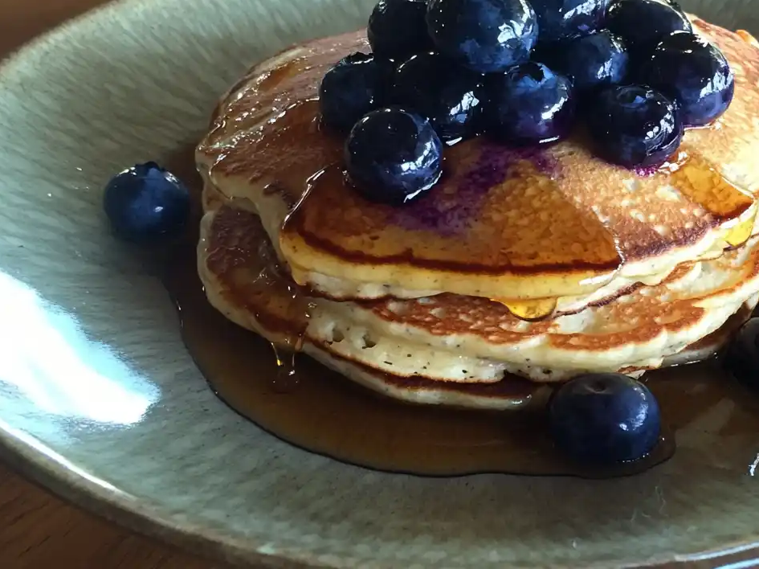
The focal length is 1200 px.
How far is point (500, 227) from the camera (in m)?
0.183
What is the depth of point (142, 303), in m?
0.203
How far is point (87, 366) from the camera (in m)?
0.184
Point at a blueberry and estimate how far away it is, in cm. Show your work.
Location: (483, 22)
Edge pixels: (430, 0), (534, 46)
Size in pixels = √((534 - 430)² + (46 - 0)²) = 114 px
Real size ≈ 1.7 cm
Distance = focal length × real size / size in pixels = 1200 × 1.7 / 114 = 17.9 cm
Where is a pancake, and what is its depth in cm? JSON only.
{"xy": [504, 195], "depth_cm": 18.6}
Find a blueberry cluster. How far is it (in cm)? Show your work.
Location: (520, 74)
Edge pixels: (320, 95), (720, 53)
Size in pixels = √((720 - 320)² + (95 - 53)²) = 402 px
Real size ≈ 6.3 cm
Distance = focal length × real size / size in pixels = 1200 × 6.3 / 402 = 18.8 cm
